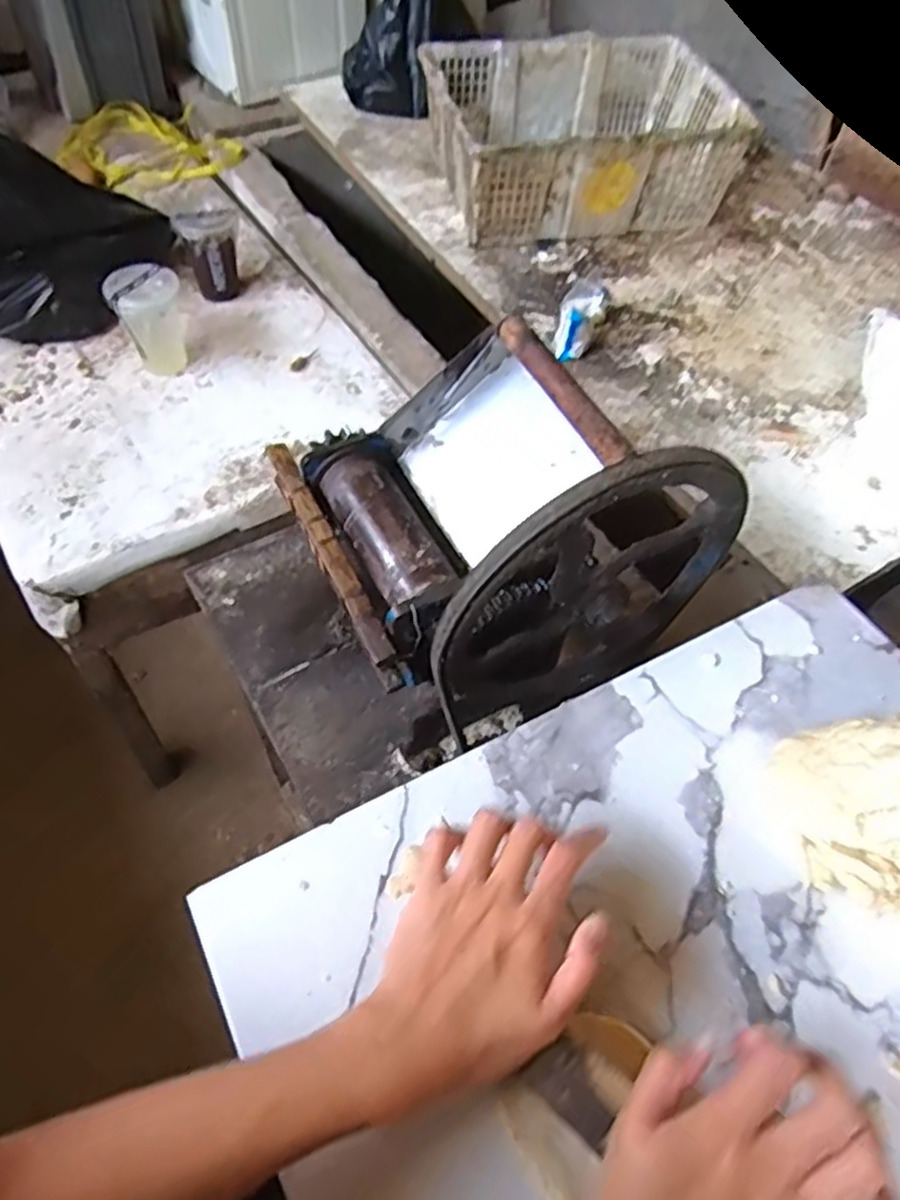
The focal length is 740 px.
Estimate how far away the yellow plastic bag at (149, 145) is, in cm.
137.1
